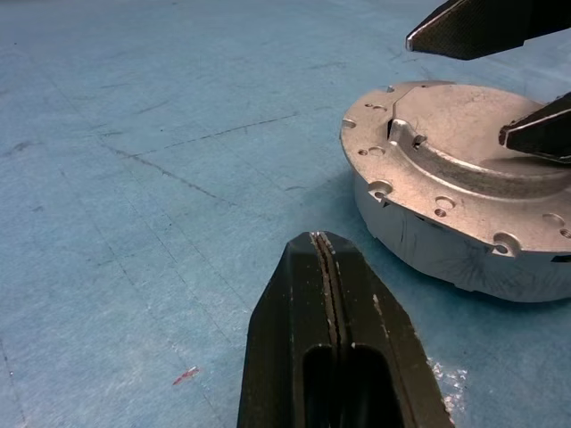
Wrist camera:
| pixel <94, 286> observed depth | 4.8 in. |
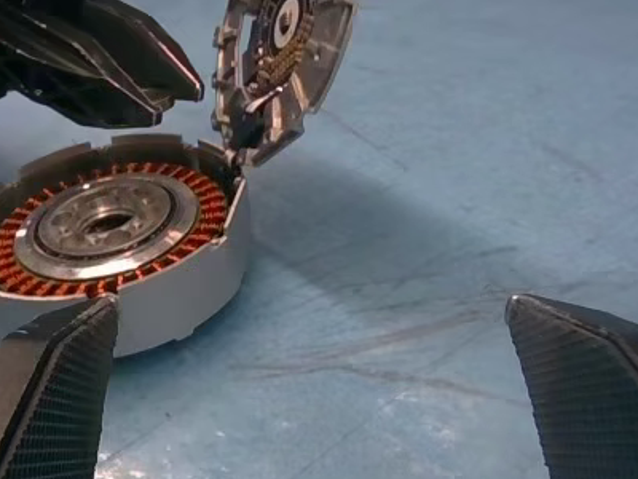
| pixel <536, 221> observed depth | 9.1 in. |
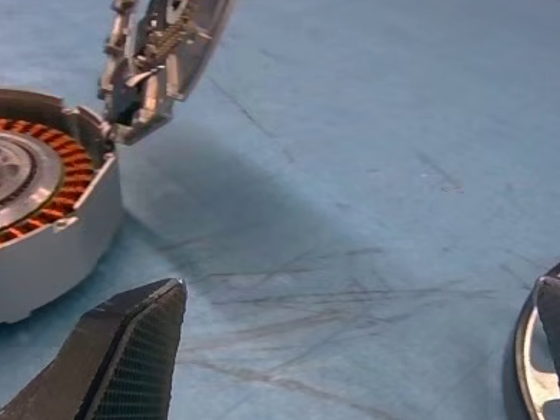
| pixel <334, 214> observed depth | 8.4 in. |
